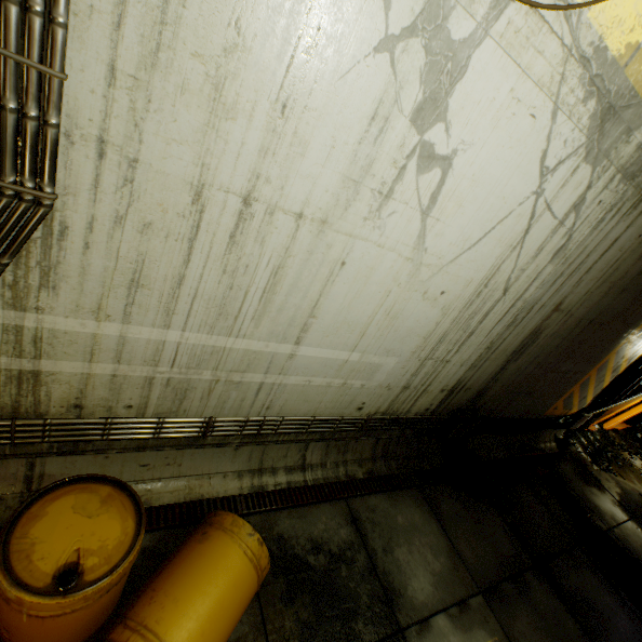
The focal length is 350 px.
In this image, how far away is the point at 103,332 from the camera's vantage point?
8.80ft

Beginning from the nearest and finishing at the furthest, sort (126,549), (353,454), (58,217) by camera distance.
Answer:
(58,217) → (126,549) → (353,454)

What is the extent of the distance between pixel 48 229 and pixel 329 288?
6.83 feet

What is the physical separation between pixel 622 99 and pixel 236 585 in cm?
536

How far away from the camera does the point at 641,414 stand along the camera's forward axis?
12.1 meters

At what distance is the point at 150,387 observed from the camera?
3180 mm

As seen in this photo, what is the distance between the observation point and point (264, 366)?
3557mm

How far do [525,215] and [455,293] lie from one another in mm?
1039

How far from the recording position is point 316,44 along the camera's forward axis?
81.4 inches

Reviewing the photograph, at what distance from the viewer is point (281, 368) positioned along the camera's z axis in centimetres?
366

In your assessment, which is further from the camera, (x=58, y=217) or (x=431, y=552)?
(x=431, y=552)

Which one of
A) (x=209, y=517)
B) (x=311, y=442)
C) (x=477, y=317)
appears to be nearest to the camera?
(x=209, y=517)

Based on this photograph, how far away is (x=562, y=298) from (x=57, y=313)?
19.2ft

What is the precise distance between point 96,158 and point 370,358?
3148 millimetres

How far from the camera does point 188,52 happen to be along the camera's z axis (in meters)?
1.88

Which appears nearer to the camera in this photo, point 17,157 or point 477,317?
point 17,157

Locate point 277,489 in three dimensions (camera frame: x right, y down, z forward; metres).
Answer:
(-0.56, 2.17, 4.44)

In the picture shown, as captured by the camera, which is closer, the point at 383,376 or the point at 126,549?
the point at 126,549

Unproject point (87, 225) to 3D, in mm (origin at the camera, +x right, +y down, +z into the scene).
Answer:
(-1477, -603, 2201)

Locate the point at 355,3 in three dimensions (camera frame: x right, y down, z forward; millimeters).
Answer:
(197, -1823, 2018)

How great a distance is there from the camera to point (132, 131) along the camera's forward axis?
2.00 m

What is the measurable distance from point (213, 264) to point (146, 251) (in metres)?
0.46

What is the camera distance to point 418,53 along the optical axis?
7.54 feet
